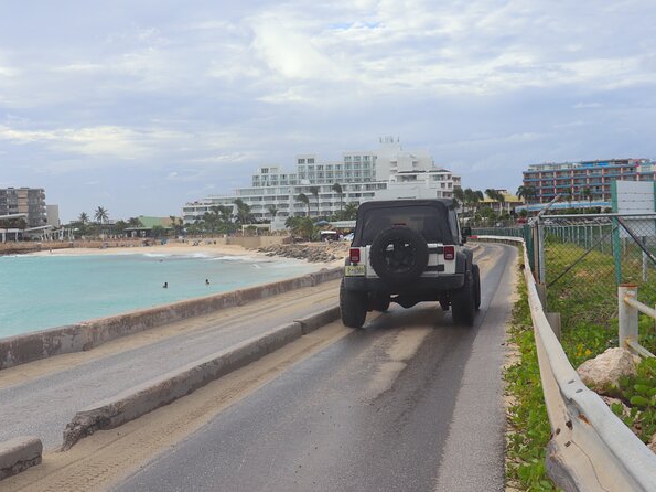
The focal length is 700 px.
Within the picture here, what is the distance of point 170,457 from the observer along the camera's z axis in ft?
18.5

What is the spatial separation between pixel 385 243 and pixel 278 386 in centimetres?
444

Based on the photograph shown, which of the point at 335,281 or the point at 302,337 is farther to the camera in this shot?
the point at 335,281

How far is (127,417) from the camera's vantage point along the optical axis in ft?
21.9

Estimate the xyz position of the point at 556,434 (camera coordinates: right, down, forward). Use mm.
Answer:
(1352, 1114, 4117)

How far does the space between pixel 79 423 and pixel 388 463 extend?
110 inches

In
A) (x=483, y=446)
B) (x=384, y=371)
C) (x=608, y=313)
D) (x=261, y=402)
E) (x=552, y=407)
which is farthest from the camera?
(x=608, y=313)

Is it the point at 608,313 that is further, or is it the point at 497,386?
the point at 608,313

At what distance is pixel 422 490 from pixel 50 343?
774 cm

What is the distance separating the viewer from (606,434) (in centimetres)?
287

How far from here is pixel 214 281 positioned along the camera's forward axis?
54.5m

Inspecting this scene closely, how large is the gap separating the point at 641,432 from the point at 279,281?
679 inches

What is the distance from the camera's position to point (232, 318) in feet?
51.1

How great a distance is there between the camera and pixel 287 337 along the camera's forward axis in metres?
11.4

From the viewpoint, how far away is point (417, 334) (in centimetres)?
1202

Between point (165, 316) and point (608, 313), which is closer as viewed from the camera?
point (608, 313)

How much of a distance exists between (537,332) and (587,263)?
10.9 metres

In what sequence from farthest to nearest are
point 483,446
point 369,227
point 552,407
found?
point 369,227
point 483,446
point 552,407

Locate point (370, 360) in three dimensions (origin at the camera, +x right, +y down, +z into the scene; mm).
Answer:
(598, 1585, 9707)

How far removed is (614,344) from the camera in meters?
8.50

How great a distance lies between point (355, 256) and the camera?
12.6 metres

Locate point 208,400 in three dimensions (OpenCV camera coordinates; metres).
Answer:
(-1.28, 1.66, 7.54)

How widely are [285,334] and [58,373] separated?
3459 mm
